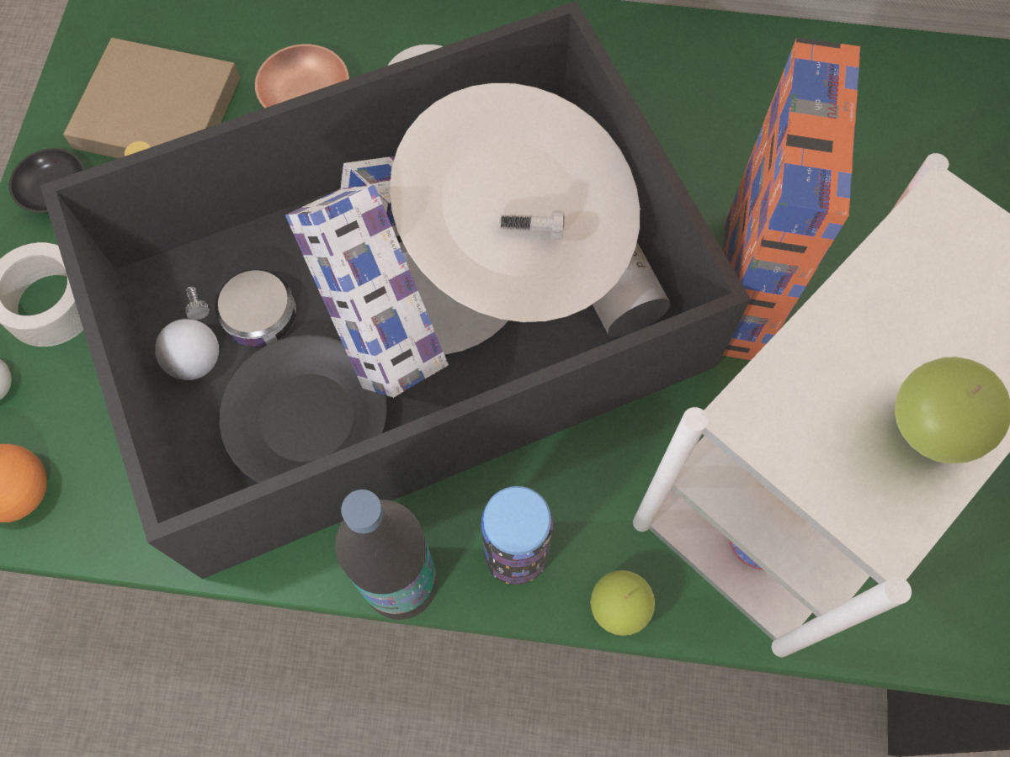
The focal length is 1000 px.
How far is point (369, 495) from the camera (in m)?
0.76
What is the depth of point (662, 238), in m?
1.09
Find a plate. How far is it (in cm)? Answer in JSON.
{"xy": [296, 406], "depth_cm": 109.8}
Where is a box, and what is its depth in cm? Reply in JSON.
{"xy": [149, 97], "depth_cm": 122.5}
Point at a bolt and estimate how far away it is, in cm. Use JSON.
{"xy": [537, 223], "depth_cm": 102.9}
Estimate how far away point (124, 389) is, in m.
0.96
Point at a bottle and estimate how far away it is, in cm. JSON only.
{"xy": [385, 555], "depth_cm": 81.8}
